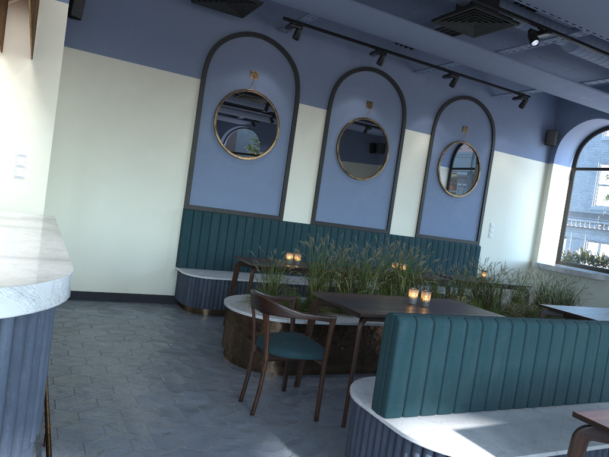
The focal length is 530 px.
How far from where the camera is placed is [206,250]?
6.37 m

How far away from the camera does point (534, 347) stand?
2.94m

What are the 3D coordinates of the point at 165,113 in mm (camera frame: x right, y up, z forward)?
(-1594, 1314, 6052)

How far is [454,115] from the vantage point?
7.97 m

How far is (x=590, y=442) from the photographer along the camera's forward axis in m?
2.61

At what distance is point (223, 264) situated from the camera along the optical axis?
6487 mm

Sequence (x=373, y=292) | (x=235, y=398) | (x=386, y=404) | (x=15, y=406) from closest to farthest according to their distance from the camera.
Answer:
(x=15, y=406), (x=386, y=404), (x=235, y=398), (x=373, y=292)

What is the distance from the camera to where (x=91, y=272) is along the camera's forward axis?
588 cm

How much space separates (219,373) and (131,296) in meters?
2.37

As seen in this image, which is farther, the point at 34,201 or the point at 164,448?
the point at 34,201

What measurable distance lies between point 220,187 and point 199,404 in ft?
11.1

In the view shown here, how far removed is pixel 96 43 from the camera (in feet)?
18.5

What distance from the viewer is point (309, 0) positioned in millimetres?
5201

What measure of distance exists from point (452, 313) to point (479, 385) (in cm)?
123

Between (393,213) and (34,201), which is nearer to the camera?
(34,201)

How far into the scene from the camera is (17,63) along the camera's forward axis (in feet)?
13.0

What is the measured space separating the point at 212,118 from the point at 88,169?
1.53 metres

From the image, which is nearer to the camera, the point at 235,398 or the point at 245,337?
the point at 235,398

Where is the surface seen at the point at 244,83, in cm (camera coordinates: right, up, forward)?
(-73, 177, 644)

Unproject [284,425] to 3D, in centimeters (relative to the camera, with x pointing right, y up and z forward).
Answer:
(-13, -125, 336)

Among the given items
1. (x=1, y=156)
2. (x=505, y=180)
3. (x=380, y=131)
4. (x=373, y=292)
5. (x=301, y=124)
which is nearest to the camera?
(x=1, y=156)

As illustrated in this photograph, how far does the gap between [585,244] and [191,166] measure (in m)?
6.60

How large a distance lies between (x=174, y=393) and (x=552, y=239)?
25.0 ft
